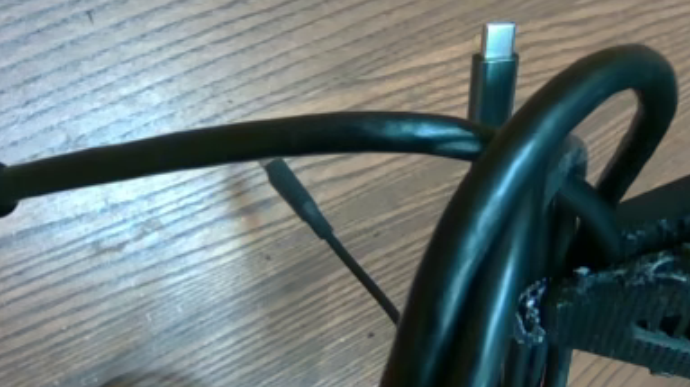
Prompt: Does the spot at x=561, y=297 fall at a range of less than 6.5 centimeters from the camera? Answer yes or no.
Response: no

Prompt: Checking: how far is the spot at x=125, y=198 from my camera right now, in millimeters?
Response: 256 millimeters

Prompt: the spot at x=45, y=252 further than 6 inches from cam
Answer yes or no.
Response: yes

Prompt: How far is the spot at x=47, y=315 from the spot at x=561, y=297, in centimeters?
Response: 21.1 centimeters

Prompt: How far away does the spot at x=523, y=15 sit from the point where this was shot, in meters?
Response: 0.367 meters

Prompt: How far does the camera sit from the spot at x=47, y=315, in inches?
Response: 9.4 inches

